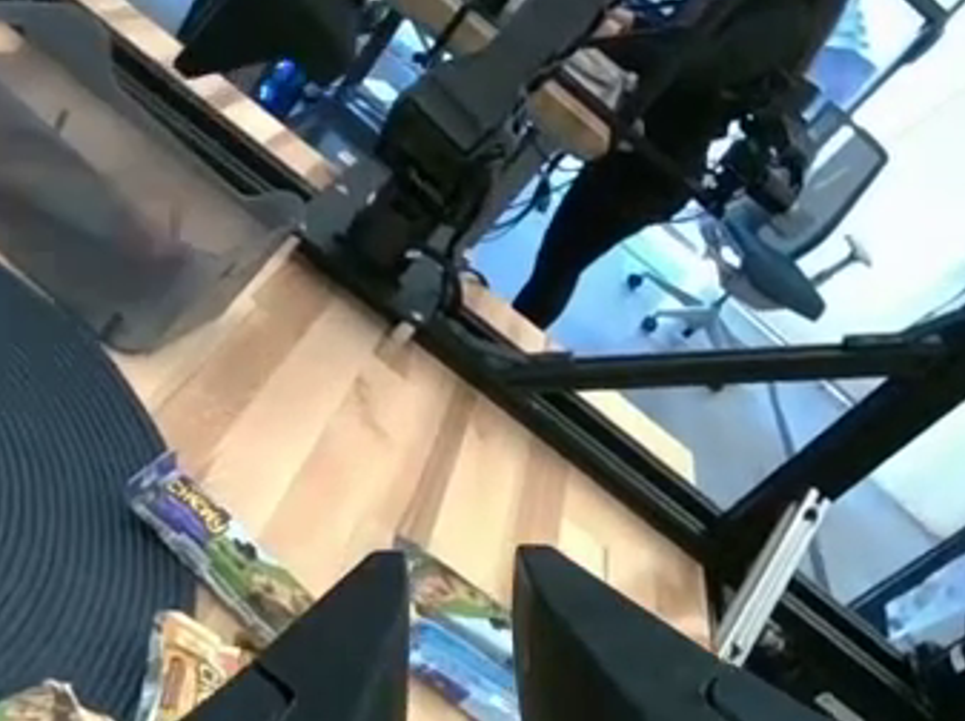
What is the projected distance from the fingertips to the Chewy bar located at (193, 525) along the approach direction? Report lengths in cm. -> About 28.0 centimeters
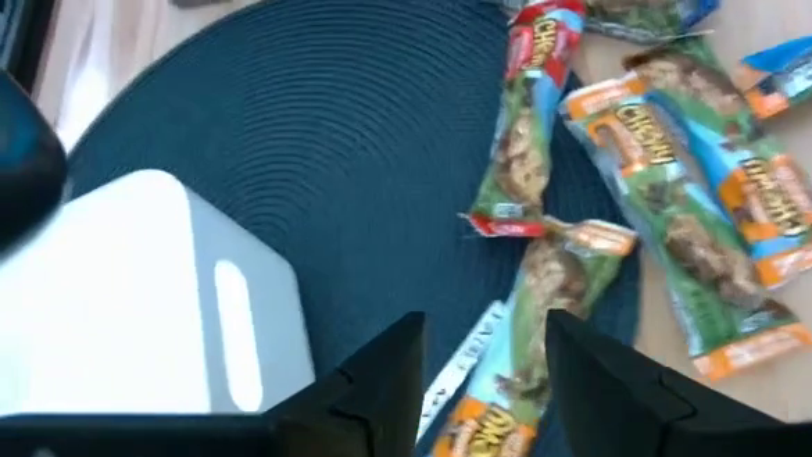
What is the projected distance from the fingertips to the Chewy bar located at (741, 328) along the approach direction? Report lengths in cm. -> About 5.3 centimeters
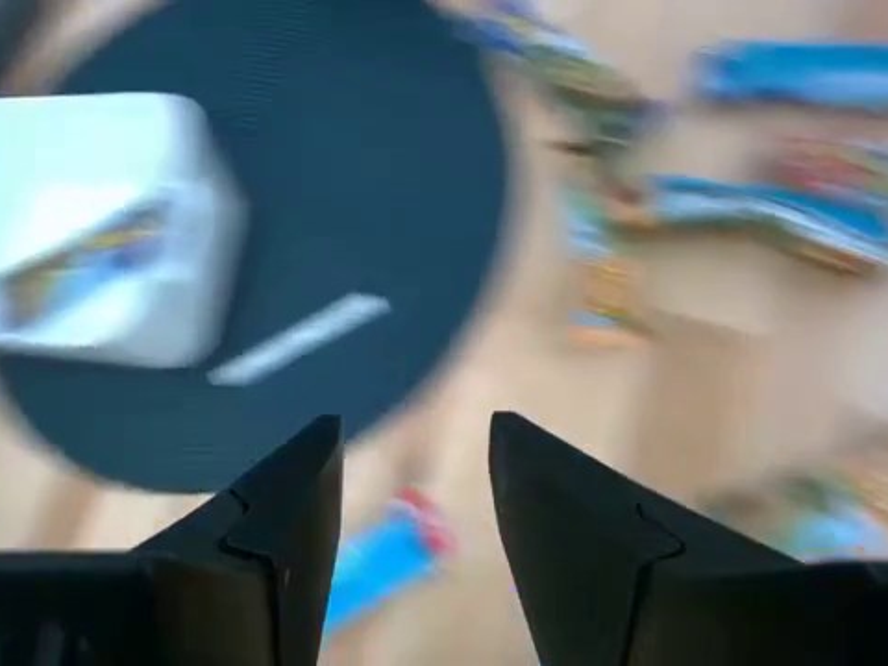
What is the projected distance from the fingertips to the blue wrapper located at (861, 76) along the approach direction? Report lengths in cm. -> About 24.0 centimeters
